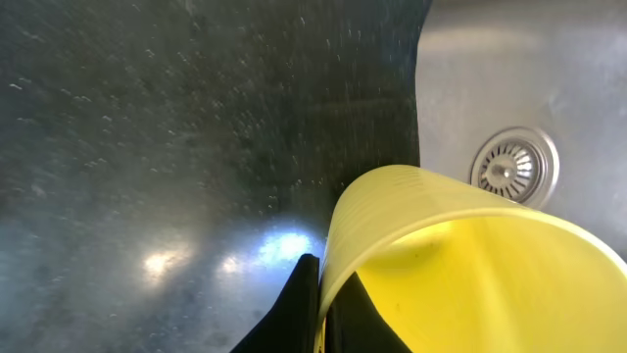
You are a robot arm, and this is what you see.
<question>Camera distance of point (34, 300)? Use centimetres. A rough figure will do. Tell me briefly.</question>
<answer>Maybe 14 centimeters.</answer>
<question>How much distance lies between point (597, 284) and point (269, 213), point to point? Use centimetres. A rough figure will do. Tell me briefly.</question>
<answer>Close to 12 centimeters.</answer>
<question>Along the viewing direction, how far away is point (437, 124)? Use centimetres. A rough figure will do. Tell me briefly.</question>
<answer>Close to 16 centimeters.</answer>
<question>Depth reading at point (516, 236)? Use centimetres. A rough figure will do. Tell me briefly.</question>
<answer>11 centimeters from the camera.</answer>
